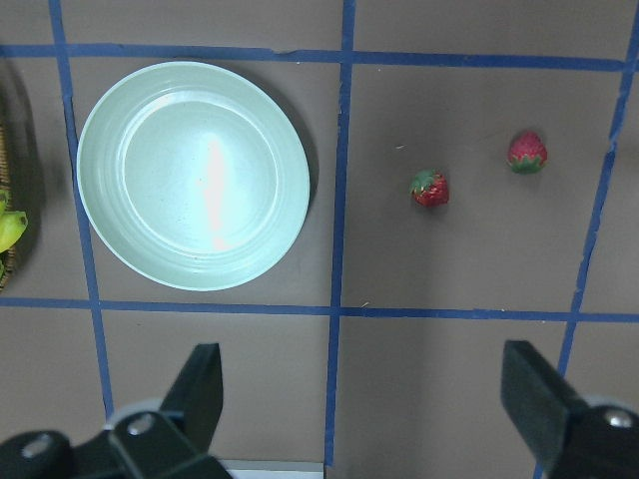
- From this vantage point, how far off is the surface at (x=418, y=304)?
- about 465 mm
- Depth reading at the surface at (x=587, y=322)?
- about 471 mm
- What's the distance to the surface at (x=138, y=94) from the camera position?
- about 386 mm
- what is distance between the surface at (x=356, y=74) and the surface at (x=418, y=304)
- about 226 mm
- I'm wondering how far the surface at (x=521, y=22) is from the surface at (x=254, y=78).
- about 226 mm
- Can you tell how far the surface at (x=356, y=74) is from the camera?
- about 396 mm
